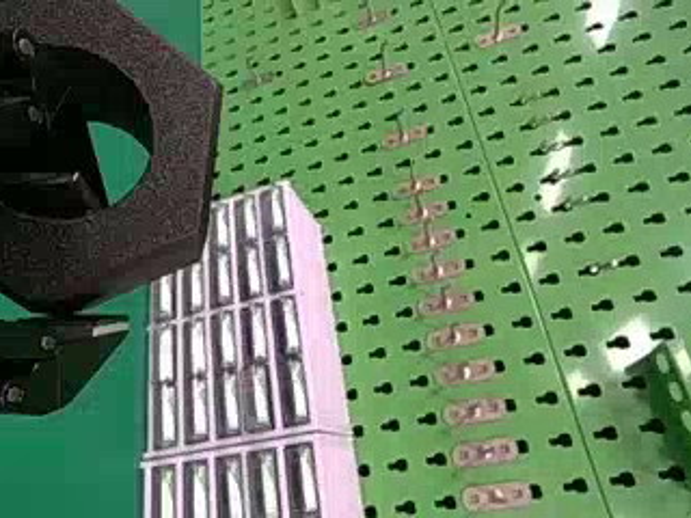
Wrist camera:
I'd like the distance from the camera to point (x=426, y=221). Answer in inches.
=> 28.6 inches
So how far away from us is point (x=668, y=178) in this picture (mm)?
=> 655 millimetres
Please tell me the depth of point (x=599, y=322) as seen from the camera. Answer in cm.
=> 60.8 centimetres
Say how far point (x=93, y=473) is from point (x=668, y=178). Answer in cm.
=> 79.6 centimetres
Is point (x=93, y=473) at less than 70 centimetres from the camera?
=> yes
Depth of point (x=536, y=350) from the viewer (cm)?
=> 61.3 centimetres
